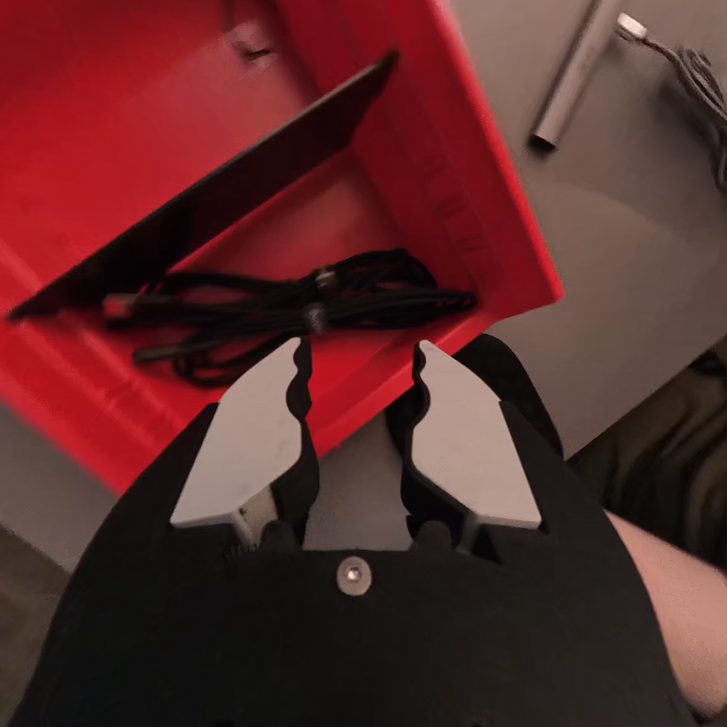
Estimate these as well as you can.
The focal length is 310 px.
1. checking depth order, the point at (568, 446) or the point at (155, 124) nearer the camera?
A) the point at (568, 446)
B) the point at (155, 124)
B)
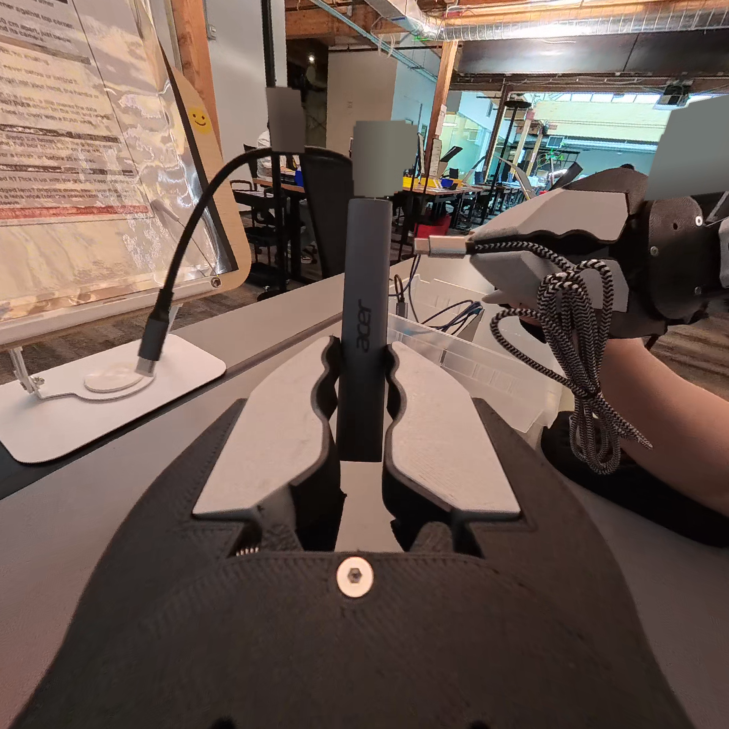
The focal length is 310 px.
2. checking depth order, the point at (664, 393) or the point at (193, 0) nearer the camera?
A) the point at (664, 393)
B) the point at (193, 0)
A)
